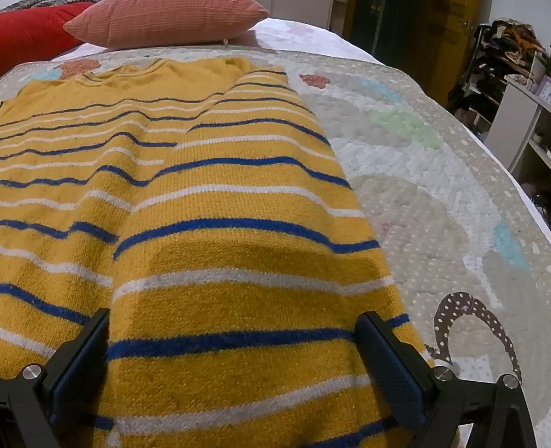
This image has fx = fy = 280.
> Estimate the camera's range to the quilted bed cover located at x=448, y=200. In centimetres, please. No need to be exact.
19 cm, roughly.
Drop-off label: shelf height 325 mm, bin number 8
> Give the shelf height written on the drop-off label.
325 mm
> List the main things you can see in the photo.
A striped yellow knit garment, a patterned bed cover, pillows, and a cluttered shelf in the background.
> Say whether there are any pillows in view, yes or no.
Yes, there are.
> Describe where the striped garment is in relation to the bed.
The striped garment is lying on top of the bed.
